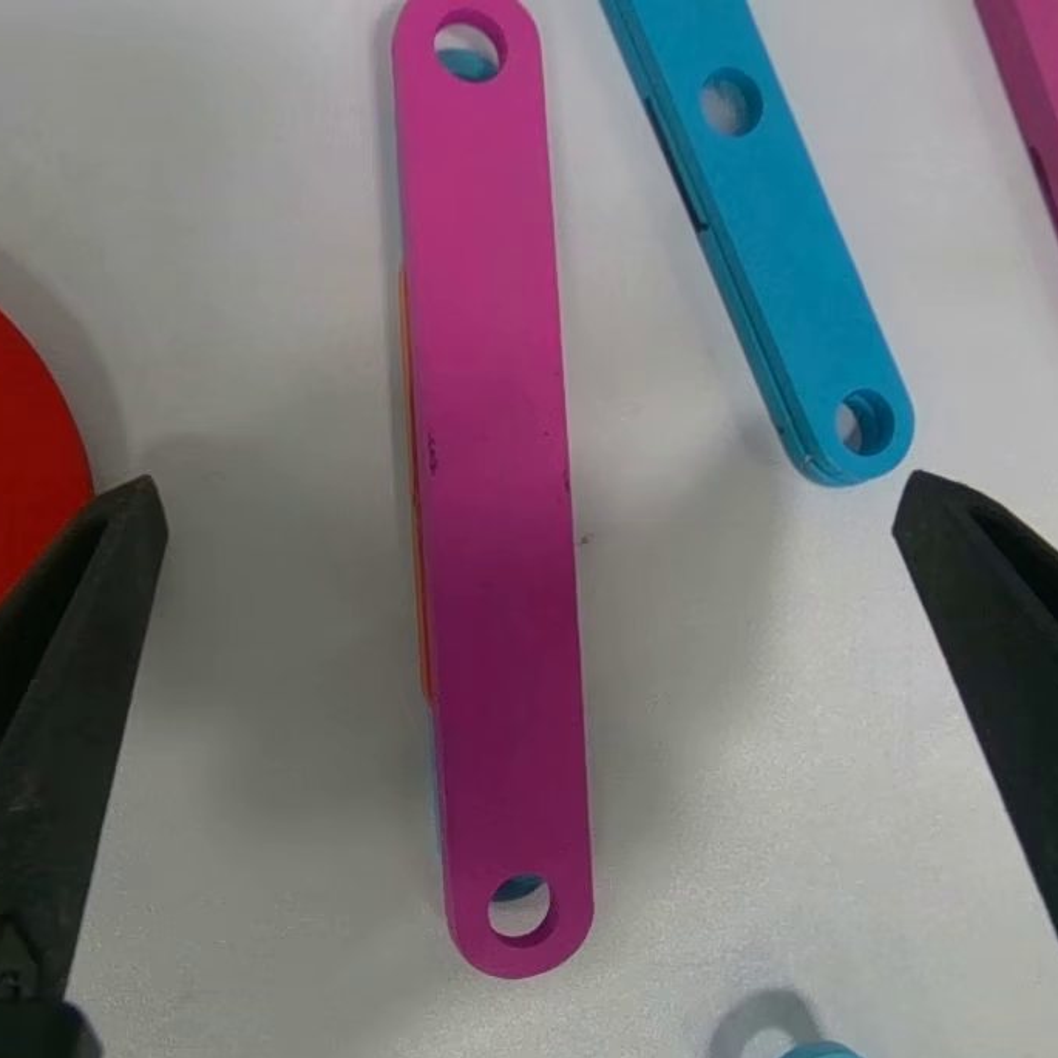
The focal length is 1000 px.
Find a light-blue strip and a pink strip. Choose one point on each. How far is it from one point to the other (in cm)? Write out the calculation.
Light-blue strip: pixel (774, 246), depth: about 14.2 cm
Pink strip: pixel (498, 465), depth: about 12.9 cm
Difference in the image plane: about 5.1 cm
Depth difference = 14.2 - 12.9 = 1.3 cm
Total distance = sqrt(difference in the image plane^2 + depth difference^2) = sqrt(5.1^2 + 1.3^2) = 5.3 cm
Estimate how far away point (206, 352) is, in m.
0.130
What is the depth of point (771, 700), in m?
0.150
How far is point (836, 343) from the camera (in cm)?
14.4
